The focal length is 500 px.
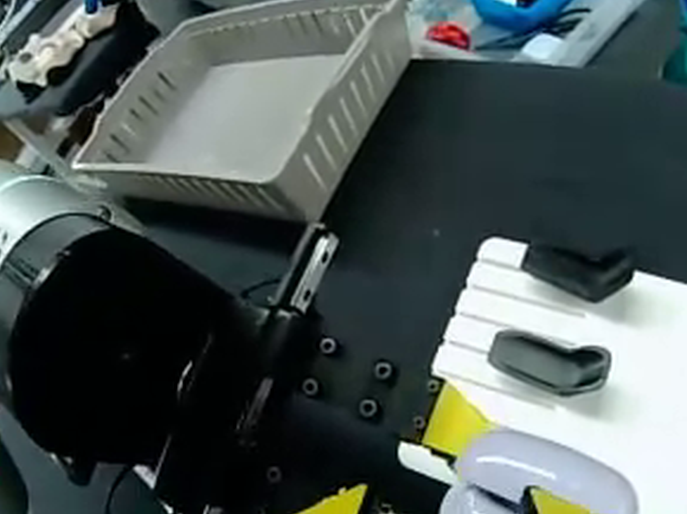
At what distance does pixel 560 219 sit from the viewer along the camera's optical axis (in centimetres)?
32.0

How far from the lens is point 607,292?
253mm

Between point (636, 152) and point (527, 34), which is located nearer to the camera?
point (636, 152)

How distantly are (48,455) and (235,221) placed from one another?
0.32 m

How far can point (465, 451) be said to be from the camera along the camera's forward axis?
0.11 m

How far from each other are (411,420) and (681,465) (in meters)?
0.18

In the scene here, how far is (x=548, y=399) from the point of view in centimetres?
25.7

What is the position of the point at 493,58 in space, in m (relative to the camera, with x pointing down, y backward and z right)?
(-0.271, -0.611, 0.189)

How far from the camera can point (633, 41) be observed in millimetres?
562

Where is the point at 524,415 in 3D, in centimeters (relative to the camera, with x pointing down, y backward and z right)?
(9.0, -25.9, 10.1)

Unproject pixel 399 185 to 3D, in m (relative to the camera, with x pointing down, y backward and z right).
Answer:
(-0.057, -0.395, 0.043)

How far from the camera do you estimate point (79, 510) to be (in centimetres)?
38.0

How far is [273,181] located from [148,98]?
1.143ft

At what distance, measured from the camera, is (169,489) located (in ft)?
0.50

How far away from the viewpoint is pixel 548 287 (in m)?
0.29

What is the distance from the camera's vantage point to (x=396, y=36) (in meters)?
0.44

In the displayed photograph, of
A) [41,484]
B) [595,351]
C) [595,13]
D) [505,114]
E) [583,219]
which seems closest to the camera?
[595,351]

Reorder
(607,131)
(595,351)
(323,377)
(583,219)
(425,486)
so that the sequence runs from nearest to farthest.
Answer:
(323,377) → (595,351) → (425,486) → (583,219) → (607,131)

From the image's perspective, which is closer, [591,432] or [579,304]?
[591,432]

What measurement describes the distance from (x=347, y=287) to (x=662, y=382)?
224 millimetres

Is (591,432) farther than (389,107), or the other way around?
(389,107)

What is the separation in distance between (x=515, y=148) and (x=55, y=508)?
540 millimetres

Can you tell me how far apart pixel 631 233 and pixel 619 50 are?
1.375 ft
